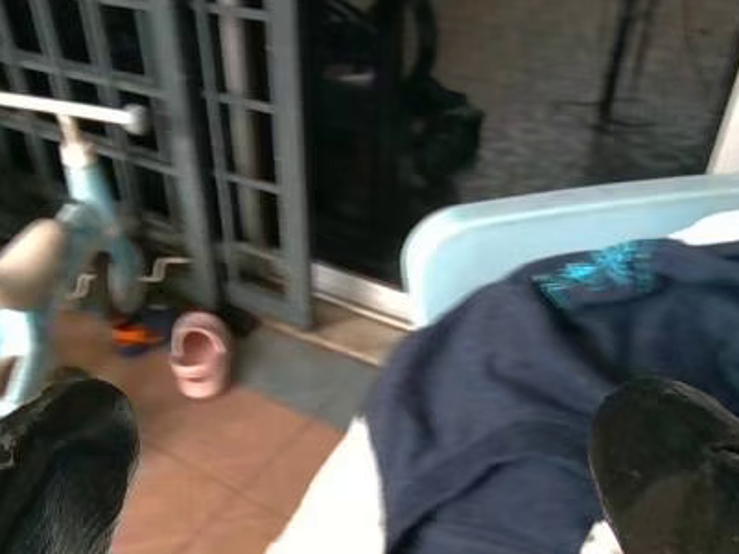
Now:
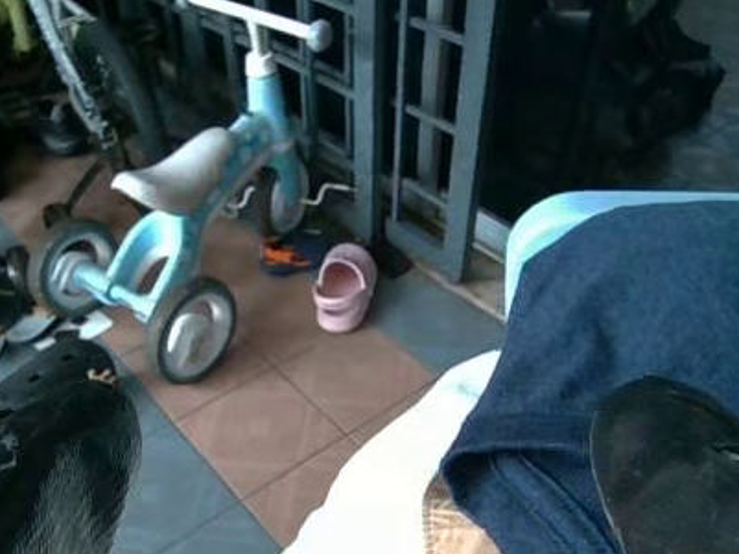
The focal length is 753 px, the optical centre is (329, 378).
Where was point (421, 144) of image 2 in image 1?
[245, 208]
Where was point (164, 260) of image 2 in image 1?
[14, 359]
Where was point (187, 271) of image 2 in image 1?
[44, 364]
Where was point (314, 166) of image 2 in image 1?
[145, 245]
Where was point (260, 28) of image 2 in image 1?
[73, 119]
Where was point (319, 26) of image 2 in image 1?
[136, 110]
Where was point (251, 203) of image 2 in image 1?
[92, 289]
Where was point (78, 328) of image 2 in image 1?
out of view
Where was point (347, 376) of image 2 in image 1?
[225, 437]
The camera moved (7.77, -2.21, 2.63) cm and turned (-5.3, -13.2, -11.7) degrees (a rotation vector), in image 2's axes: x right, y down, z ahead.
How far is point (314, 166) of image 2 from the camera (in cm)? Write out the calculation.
In image 1: (145, 245)
Lens distortion: small
With the camera's turn undone = (145, 245) rotated by (5.3, 13.2, 11.7) degrees = (356, 159)
Shift in x = 356 - 314 = 42 px
Pixels from centre = 356 - 329 = 27 px
Depth = (focal length * move right - pixels from centre * move ahead) / shift = (753 * 7.77 - 27 * 2.63) / 42 = (5850.81 - 71.01) / 42 = 5779.8 / 42 = 137.6 cm
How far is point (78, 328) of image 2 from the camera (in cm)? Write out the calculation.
In image 1: out of view, so can't triangulate
Estimated depth ~ 127.2 cm
